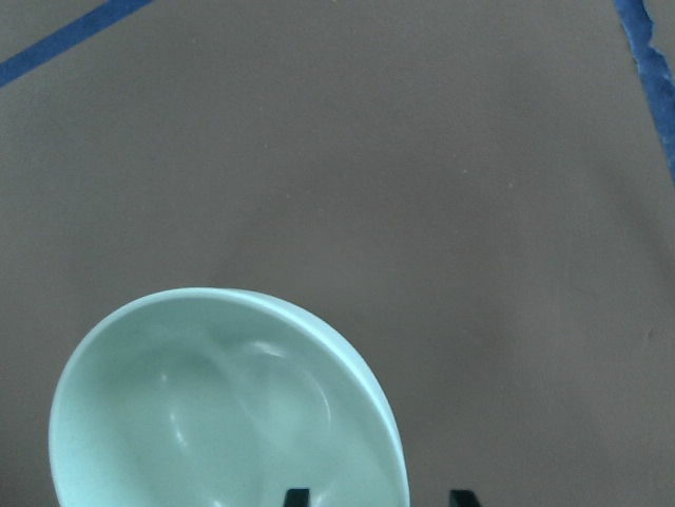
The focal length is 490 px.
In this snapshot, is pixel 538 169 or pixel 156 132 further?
pixel 156 132

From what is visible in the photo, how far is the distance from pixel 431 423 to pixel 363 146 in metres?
0.119

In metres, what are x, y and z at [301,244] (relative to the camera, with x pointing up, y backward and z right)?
(0.003, -0.209, -0.016)

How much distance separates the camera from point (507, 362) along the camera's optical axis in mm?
195

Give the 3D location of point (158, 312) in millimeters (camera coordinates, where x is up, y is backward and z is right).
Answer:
(-21, -171, -63)

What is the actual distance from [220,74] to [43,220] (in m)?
0.115

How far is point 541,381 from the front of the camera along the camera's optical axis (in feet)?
0.632

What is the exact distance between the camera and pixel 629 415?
0.187 metres

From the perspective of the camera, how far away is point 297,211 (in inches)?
8.19

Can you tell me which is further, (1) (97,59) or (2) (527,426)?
(1) (97,59)

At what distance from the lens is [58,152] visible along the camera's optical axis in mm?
232

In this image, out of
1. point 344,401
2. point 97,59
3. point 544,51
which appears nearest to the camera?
point 544,51

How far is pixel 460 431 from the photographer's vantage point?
7.97 inches

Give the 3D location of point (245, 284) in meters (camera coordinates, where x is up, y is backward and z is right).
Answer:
(-0.015, -0.217, -0.042)

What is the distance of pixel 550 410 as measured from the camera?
0.193 m

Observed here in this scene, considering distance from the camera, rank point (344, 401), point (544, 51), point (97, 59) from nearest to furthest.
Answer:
1. point (544, 51)
2. point (344, 401)
3. point (97, 59)

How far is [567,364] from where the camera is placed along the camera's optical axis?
19.0 cm

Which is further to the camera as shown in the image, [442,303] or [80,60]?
[80,60]

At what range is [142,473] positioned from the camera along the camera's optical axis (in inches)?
8.04

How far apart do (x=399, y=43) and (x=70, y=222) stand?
0.173 metres

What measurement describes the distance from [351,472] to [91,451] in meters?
0.103

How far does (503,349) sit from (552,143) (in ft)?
0.268

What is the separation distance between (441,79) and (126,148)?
143 mm
